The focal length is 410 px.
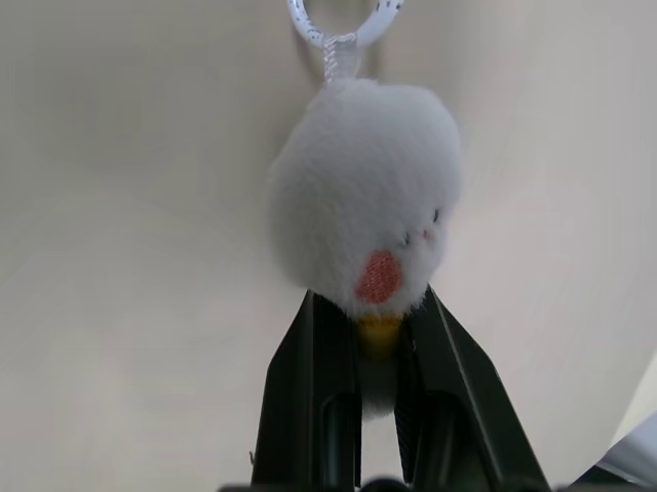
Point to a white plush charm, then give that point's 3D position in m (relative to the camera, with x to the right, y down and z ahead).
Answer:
(364, 196), at (0.007, -0.008, 0.063)

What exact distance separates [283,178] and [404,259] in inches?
1.07

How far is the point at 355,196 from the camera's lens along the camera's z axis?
6.3 centimetres

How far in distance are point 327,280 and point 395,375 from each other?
0.90 inches

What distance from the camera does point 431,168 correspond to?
0.07m

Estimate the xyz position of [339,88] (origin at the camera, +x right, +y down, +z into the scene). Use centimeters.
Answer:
(0.3, -3.0, 7.7)

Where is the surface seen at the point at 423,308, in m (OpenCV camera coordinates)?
(0.018, 0.011, 0.071)

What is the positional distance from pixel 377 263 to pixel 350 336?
0.01m

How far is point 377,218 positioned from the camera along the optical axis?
0.06m

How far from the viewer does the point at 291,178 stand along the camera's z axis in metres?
0.07

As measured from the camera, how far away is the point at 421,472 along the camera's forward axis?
0.07 meters

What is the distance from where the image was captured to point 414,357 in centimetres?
6.4

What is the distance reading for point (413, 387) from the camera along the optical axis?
6.3 centimetres

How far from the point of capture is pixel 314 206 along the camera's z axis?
0.07m
